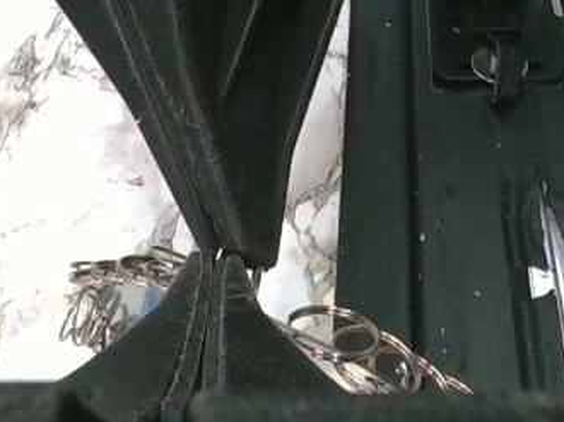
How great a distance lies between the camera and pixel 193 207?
143mm

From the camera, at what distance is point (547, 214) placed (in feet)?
1.064

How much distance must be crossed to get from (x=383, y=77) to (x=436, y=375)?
0.583 ft

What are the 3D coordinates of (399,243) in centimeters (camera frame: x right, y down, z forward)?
(5.6, 1.5, 32.7)

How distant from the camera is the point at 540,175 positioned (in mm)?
337

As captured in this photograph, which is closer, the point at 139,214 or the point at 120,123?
the point at 139,214

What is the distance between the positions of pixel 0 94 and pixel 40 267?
0.133 m

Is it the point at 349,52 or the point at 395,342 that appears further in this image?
the point at 349,52

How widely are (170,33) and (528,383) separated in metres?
0.223

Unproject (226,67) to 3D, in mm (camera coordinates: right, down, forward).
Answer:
(-12, -31, 145)

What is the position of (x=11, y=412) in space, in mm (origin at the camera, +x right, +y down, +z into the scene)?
(-14, 10, 33)

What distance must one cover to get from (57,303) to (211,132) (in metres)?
0.215

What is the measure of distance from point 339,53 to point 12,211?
0.207m

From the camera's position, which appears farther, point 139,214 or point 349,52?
point 349,52

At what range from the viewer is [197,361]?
0.287ft

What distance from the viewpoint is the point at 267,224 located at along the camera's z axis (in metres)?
0.149

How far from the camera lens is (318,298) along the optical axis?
312 mm

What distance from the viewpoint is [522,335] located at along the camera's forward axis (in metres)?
0.295

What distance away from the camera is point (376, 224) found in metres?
0.334

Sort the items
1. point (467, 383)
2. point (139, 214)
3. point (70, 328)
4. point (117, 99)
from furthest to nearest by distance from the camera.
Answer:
1. point (117, 99)
2. point (139, 214)
3. point (70, 328)
4. point (467, 383)

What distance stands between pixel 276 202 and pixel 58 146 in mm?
257

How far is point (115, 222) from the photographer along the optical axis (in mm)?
343

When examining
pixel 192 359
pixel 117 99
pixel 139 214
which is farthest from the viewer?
pixel 117 99
